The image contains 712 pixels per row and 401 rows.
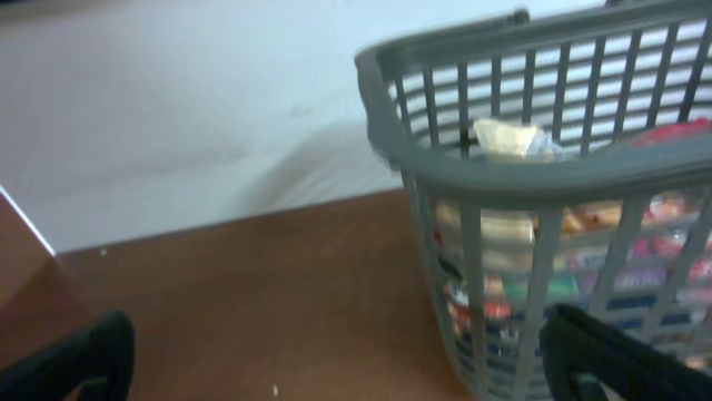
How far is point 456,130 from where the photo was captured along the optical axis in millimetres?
408

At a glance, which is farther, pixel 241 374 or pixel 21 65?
pixel 21 65

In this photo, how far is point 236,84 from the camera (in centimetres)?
53.9

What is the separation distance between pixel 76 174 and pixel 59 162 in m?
0.03

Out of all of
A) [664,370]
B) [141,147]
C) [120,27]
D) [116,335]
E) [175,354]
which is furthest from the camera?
[141,147]

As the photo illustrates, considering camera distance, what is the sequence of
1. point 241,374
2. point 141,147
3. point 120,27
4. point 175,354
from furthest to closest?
point 141,147 > point 120,27 > point 175,354 > point 241,374

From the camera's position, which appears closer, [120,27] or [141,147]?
[120,27]

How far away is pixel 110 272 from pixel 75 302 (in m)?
0.06

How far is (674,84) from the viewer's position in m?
0.39

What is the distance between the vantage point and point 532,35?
1.170ft

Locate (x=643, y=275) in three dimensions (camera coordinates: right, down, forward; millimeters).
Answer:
(157, 41, 196)

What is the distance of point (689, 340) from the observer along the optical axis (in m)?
0.24

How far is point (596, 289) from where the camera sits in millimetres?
195

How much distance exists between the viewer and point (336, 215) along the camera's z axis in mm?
611

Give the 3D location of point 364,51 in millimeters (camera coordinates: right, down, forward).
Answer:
(6, -137, 332)

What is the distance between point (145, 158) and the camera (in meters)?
0.59

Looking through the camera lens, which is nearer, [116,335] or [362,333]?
[116,335]

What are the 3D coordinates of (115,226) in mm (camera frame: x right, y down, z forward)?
(-443, 47, 655)

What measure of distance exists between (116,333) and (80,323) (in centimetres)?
55.0

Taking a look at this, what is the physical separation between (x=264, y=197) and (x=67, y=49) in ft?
1.14

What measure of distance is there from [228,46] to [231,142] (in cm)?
14.7

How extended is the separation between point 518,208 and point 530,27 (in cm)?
28.5

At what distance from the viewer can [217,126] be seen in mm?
571
